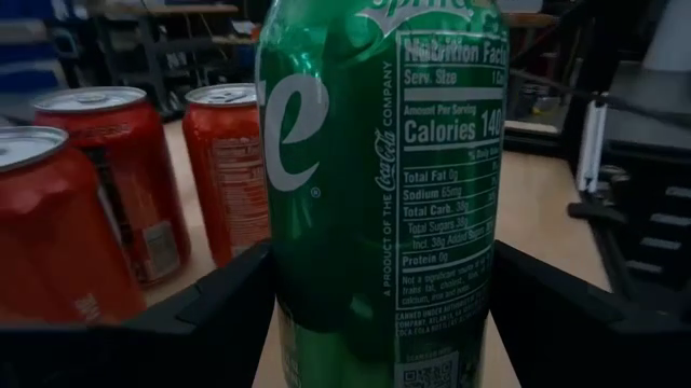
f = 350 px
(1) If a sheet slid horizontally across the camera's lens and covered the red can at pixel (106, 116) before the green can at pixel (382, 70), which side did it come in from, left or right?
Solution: left
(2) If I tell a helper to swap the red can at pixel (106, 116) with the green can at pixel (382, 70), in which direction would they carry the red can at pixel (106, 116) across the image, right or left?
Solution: right
